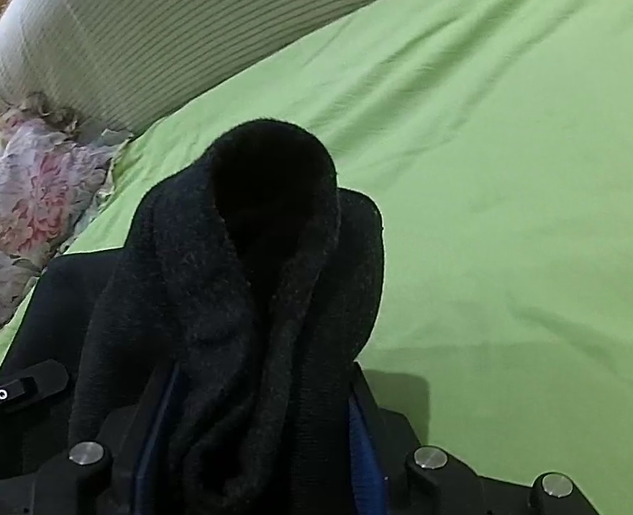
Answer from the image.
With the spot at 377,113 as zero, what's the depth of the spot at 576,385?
About -8.8 in
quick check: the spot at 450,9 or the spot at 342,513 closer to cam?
The spot at 342,513
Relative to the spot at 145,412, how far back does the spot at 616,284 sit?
About 3.0 in
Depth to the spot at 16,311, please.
About 23.7 in
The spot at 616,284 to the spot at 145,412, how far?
About 7.5 in
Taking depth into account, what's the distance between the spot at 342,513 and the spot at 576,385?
About 4.5 in
